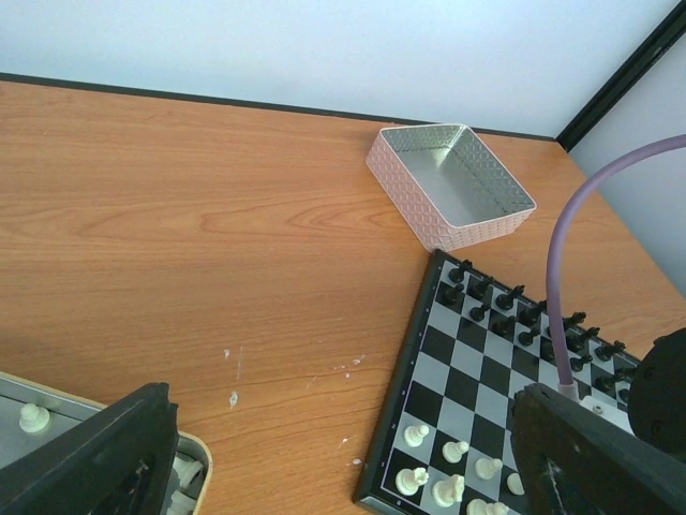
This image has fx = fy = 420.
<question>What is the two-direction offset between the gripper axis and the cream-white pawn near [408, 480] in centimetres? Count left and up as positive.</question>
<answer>(-4.9, -20.8)</answer>
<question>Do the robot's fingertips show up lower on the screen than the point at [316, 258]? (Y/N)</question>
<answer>Y.</answer>
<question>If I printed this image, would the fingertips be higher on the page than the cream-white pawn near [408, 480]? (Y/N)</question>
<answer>Y.</answer>
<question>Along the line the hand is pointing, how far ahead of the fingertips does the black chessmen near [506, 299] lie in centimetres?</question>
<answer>33.0</answer>
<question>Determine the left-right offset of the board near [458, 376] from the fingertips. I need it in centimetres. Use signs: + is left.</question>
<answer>-10.7</answer>
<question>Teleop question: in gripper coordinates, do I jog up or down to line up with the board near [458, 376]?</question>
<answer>down</answer>
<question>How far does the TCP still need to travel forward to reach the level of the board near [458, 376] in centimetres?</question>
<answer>23.9</answer>
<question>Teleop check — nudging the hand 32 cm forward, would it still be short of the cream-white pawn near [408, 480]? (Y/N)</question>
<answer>N.</answer>
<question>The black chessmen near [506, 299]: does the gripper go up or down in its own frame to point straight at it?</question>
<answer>down</answer>
